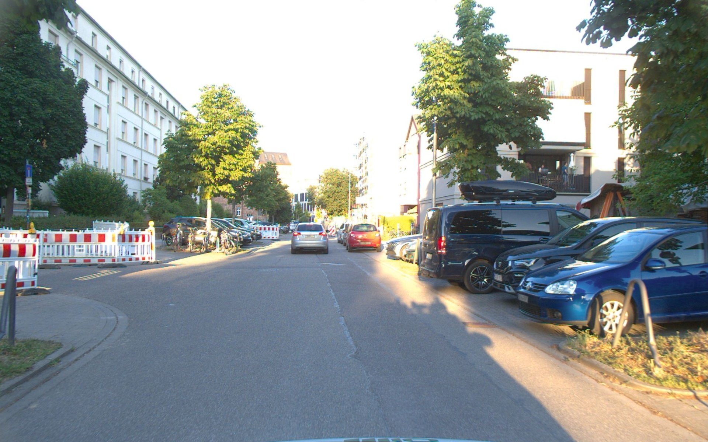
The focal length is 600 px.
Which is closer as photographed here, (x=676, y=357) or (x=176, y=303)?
(x=676, y=357)

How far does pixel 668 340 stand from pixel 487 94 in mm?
11155

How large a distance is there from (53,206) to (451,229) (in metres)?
31.9

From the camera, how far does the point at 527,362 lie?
6.97m

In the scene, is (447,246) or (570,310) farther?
(447,246)

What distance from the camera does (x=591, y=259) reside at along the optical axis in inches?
371

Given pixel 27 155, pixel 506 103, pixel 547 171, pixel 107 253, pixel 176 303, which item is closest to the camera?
pixel 176 303

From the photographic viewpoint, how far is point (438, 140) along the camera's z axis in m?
20.6

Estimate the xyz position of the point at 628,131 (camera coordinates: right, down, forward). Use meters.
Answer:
(8.55, -2.62, 18.98)

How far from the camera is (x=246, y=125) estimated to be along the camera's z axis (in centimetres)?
2787

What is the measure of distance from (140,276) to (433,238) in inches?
330

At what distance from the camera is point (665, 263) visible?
9497 millimetres

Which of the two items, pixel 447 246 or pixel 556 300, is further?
pixel 447 246

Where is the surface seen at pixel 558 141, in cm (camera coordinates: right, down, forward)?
(1291, -468, 3870)

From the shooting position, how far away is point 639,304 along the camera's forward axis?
8.15 meters

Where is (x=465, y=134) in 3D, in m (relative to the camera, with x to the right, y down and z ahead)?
(3.28, -2.45, 18.53)

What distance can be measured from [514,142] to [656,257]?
32.6 ft

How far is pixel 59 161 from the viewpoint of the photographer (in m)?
26.5

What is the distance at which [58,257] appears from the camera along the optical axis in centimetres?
1973

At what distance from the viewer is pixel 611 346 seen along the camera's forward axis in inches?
281

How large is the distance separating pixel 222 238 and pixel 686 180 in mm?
18524

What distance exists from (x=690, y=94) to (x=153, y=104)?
2457 inches

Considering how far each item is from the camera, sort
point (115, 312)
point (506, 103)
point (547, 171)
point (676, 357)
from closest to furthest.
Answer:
point (676, 357) < point (115, 312) < point (506, 103) < point (547, 171)
